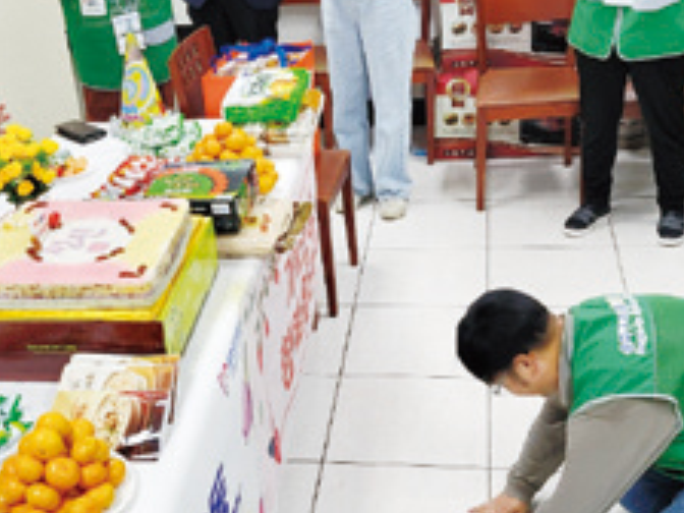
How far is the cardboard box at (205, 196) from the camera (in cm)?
238.5
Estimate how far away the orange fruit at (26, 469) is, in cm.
158.4
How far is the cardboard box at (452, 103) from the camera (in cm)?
475.8
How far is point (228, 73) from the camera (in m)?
3.359
